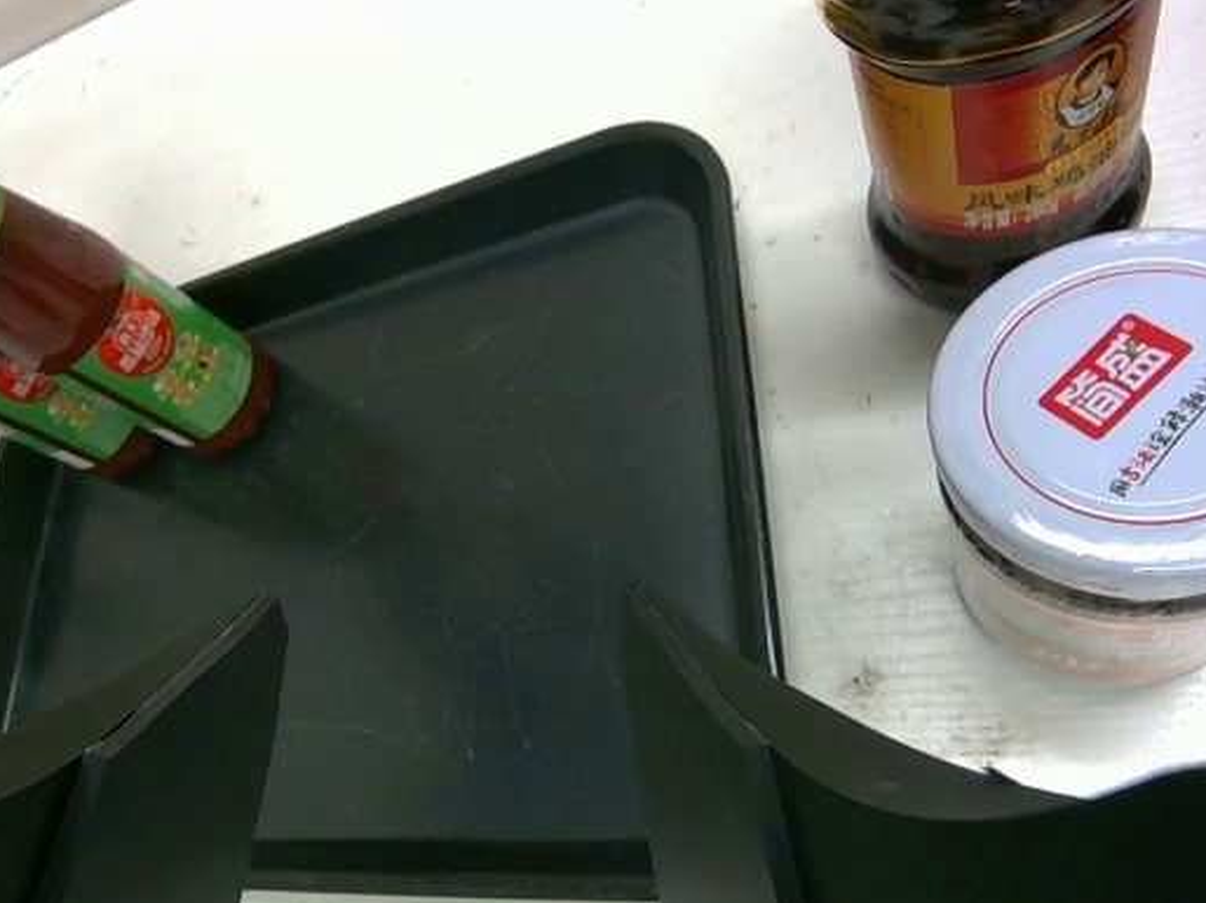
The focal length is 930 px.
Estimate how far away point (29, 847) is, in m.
0.068
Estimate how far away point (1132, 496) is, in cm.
14.0
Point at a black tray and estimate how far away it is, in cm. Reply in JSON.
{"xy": [510, 432], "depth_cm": 31.8}
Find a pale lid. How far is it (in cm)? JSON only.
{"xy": [1078, 392], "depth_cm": 14.8}
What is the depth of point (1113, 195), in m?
0.215
